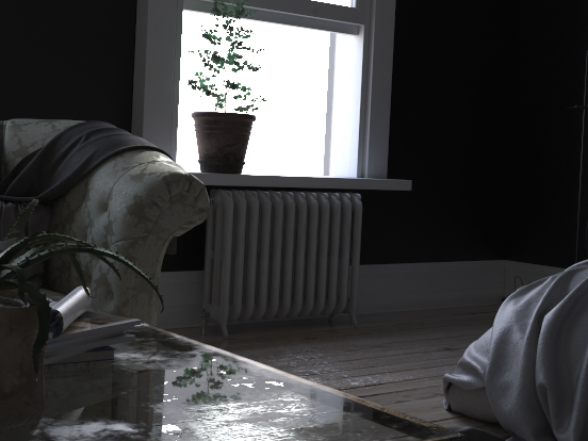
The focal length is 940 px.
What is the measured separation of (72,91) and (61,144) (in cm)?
117

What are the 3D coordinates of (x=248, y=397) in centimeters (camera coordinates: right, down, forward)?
(-8, 32, 175)

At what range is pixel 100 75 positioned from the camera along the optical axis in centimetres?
509

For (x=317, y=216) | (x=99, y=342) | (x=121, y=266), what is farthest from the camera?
(x=317, y=216)

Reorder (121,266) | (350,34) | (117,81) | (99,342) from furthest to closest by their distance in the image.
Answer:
(350,34) → (117,81) → (121,266) → (99,342)

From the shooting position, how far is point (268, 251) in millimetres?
5417

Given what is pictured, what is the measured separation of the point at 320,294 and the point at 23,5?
2.37 meters

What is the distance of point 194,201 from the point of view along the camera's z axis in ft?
11.6

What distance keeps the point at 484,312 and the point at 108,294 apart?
385 centimetres

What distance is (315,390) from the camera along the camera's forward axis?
72.2 inches

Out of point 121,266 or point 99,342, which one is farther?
point 121,266

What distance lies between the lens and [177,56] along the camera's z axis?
5.25 meters

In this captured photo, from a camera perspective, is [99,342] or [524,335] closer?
[99,342]

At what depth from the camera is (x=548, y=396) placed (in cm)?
331

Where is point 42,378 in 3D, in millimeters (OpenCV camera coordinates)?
(-403, 253, 1505)

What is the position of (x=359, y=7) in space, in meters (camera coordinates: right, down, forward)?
(0.42, -1.37, 6.05)

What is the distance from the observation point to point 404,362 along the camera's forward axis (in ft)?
16.1

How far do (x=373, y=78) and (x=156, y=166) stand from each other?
2.83 m

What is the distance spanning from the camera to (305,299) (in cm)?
582

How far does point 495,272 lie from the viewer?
23.6ft

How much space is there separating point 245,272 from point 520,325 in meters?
2.12

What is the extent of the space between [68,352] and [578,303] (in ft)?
7.34

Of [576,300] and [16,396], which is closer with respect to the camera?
[16,396]
